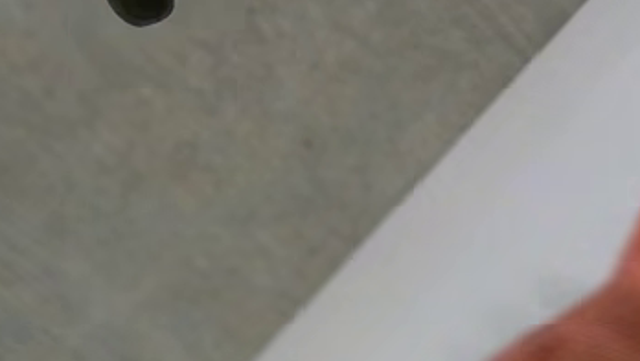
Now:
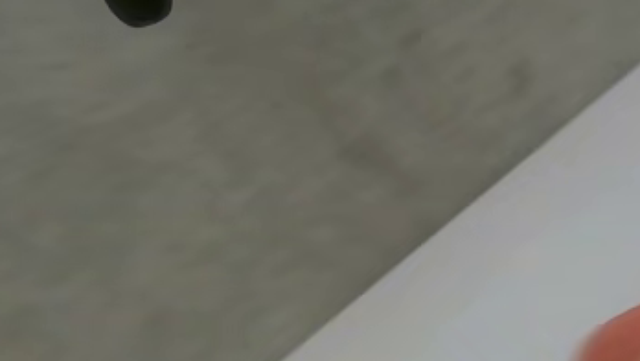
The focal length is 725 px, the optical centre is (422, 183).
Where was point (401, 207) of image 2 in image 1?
[528, 0]
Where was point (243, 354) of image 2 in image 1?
[396, 165]
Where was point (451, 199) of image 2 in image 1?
out of view
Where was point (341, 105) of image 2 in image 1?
out of view
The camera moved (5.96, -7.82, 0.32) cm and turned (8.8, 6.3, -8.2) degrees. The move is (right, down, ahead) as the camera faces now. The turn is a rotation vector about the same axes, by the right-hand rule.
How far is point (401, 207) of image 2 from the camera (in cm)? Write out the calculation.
Same point in image 1: (528, 0)
Lens distortion: small
Without the rotation = (528, 0) rotated by (-8.8, -6.3, 8.2) degrees = (462, 127)
Shift in y = 127 - 207 = -80 px
Pixels from centre = 127 - 183 = -56 px
Depth = (focal length * move down - pixels from centre * move ahead) / shift = (725 * (-7.82) - (-56) * 0.32) / (-80) = (-5669.5 - (-17.92)) / (-80) = -5651.58 / (-80) = 70.6 cm
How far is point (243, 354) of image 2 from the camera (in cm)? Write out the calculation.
Same point in image 1: (396, 165)
Lens distortion: small
Without the rotation = (396, 165) rotated by (-8.8, -6.3, 8.2) degrees = (310, 268)
Shift in y = 268 - 354 = -86 px
Pixels from centre = 268 - 183 = 85 px
Depth = (focal length * move down - pixels from centre * move ahead) / shift = (725 * (-7.82) - 85 * 0.32) / (-86) = (-5669.5 - 27.2) / (-86) = -5696.7 / (-86) = 66.2 cm
